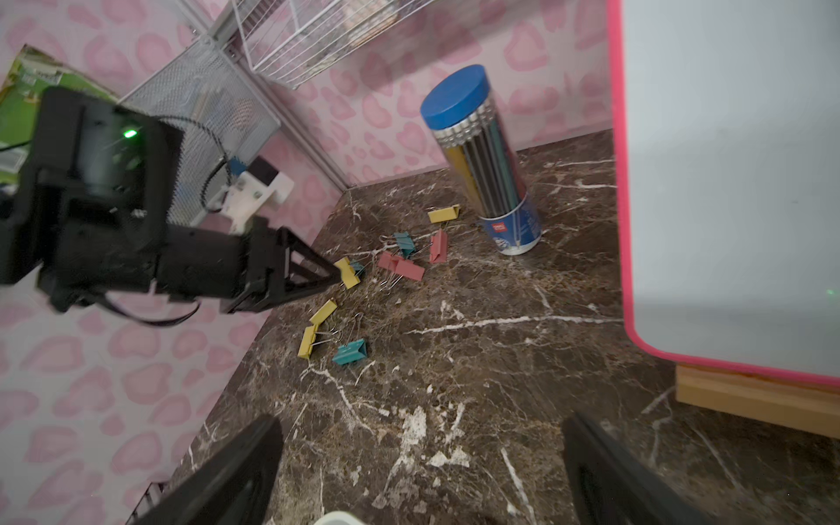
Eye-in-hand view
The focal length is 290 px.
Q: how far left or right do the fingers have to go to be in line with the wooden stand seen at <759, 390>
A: Seen from the wrist camera, the wooden stand seen at <759, 390> is offset from the fingertips by 198 millimeters right.
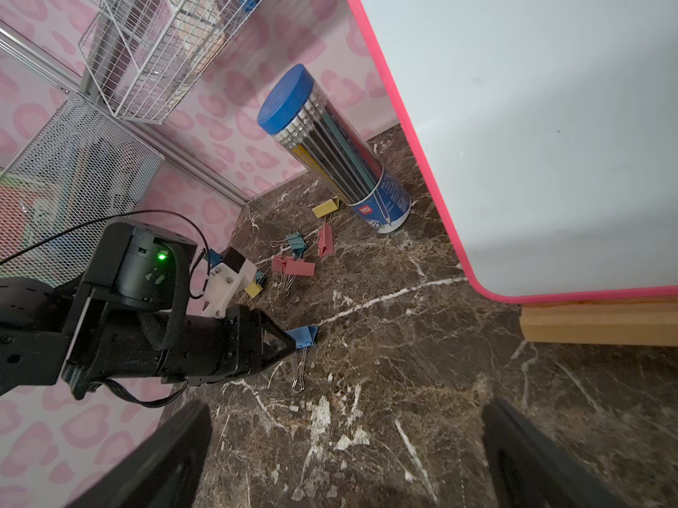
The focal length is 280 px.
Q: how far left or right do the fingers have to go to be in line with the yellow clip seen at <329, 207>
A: Seen from the wrist camera, the yellow clip seen at <329, 207> is offset from the fingertips by 26 millimeters left.
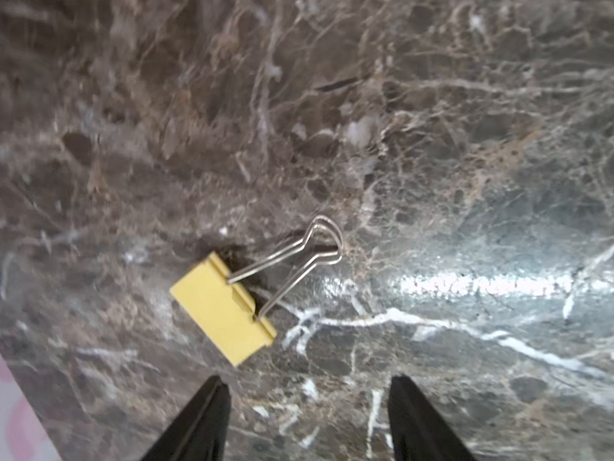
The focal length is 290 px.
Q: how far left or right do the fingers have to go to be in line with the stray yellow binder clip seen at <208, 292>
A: Seen from the wrist camera, the stray yellow binder clip seen at <208, 292> is offset from the fingertips by 49 millimeters left.
